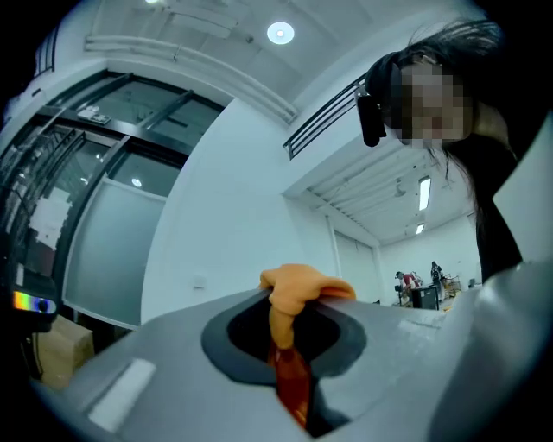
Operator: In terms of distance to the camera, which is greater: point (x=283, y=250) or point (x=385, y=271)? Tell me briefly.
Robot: Out of point (x=283, y=250) and point (x=385, y=271), the one further from the camera is point (x=385, y=271).
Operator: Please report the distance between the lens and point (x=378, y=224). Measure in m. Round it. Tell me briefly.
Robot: The camera sees point (x=378, y=224) at a depth of 3.3 m.
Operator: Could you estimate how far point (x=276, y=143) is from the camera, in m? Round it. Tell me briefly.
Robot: From the lens, point (x=276, y=143) is about 2.2 m away.
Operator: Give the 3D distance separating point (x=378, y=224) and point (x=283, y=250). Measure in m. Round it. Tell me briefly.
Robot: The distance separating point (x=378, y=224) and point (x=283, y=250) is roughly 3.5 m.
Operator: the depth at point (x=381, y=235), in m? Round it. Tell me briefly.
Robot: From the viewpoint of this photo, point (x=381, y=235) is 4.1 m away.
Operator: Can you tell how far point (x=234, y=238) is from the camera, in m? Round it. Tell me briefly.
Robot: In camera coordinates, point (x=234, y=238) has a depth of 1.1 m.
